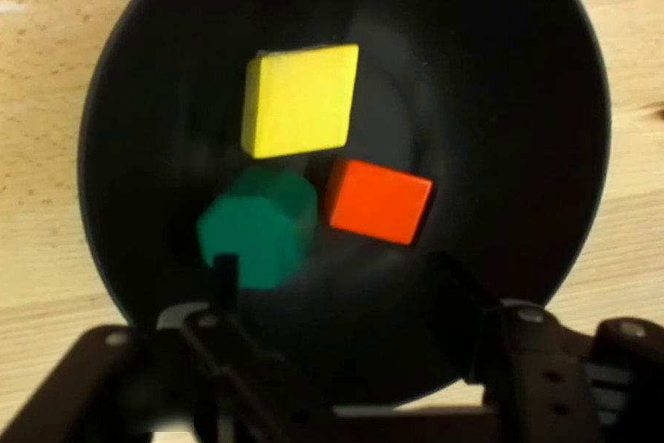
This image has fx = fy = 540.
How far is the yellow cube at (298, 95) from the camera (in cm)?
17.7
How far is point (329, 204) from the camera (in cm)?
22.6
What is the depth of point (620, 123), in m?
0.242
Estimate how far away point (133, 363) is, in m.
0.107
